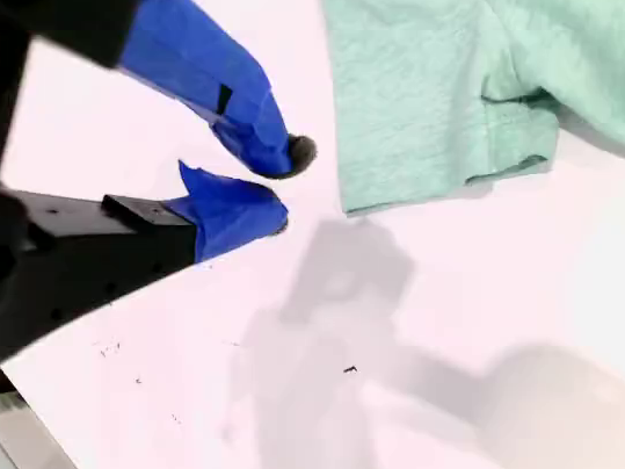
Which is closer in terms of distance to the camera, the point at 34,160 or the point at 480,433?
the point at 480,433

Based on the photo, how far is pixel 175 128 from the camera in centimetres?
23.4

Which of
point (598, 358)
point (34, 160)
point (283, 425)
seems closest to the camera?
point (598, 358)

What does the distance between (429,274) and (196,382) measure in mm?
116

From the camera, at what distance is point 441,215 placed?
158 mm

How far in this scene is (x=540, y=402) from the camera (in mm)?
137

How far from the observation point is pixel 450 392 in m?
0.15

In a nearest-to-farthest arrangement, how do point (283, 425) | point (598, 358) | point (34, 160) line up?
point (598, 358)
point (283, 425)
point (34, 160)

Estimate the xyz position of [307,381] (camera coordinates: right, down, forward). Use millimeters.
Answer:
(-2, 58, 181)

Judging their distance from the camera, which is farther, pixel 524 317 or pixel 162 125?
pixel 162 125

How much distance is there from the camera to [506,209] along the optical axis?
0.480 ft

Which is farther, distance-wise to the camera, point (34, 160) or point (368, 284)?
point (34, 160)

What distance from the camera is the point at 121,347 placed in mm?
247

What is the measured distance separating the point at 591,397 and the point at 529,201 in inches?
2.30

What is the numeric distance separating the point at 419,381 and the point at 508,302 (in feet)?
0.13

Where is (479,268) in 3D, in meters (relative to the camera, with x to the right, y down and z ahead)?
(0.050, 0.011, 0.150)

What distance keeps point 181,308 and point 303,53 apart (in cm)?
13.1

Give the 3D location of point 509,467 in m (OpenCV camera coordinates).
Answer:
(0.054, 0.070, 0.140)

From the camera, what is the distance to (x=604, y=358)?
12.9 centimetres

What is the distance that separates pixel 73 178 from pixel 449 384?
0.23 m

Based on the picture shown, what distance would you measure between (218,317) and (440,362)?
0.10 m

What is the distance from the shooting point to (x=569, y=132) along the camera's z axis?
0.14 m

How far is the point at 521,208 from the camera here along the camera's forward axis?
0.14 metres
